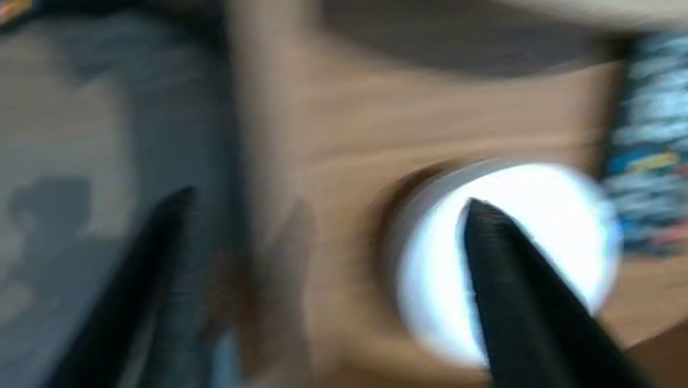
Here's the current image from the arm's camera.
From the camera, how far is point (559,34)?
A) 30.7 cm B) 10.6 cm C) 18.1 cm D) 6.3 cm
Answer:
A
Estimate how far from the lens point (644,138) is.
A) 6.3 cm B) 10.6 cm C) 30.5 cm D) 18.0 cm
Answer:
C
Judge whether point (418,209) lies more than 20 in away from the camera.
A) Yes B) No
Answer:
B
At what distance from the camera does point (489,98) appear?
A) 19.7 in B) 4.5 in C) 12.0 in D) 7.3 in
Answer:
C
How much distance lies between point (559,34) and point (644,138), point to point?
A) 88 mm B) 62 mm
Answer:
B
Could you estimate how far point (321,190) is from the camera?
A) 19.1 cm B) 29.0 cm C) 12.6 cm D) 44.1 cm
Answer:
B
